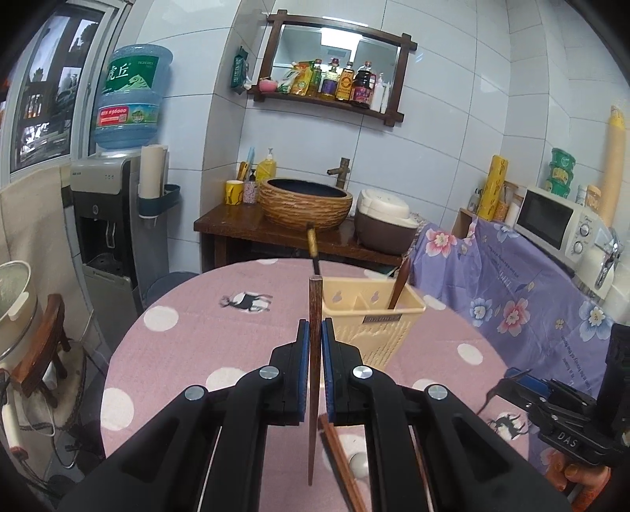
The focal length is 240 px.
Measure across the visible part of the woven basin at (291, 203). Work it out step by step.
True span ≈ 34.6 cm
Edges: (259, 198), (348, 212)
Apparent span = √((348 - 259)² + (212 - 198)²) = 90 px
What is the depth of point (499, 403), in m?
0.306
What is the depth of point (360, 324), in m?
0.272
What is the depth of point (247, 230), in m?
0.823
